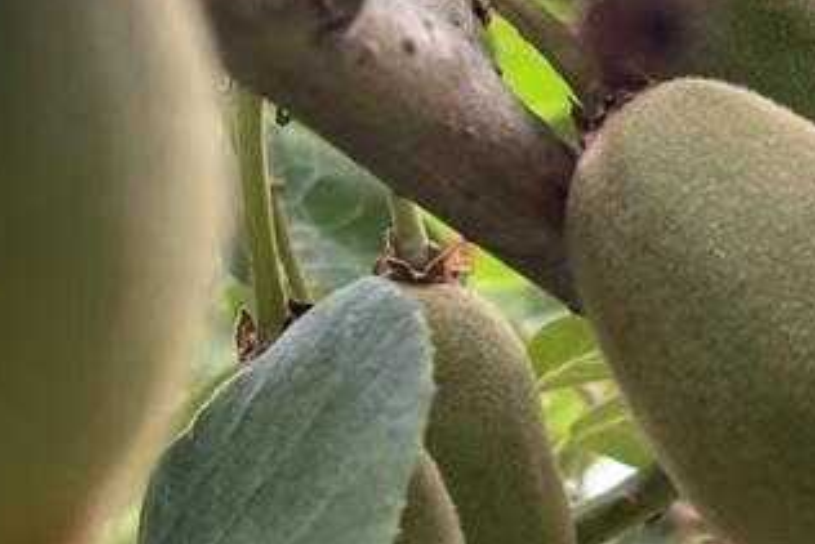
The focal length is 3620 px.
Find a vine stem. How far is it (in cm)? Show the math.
Location: (259, 217)
Endpoints: (246, 86), (269, 344)
Size in pixels = √((269 − 246)² + (344 − 86)²) = 259 px
True size ≈ 3.2 cm
Distance from the camera = focal length × true size ÷ size in pixels = 3620 × 3.2 ÷ 259 = 44.7 cm
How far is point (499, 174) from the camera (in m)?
0.413
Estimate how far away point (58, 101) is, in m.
0.276
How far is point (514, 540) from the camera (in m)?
0.425
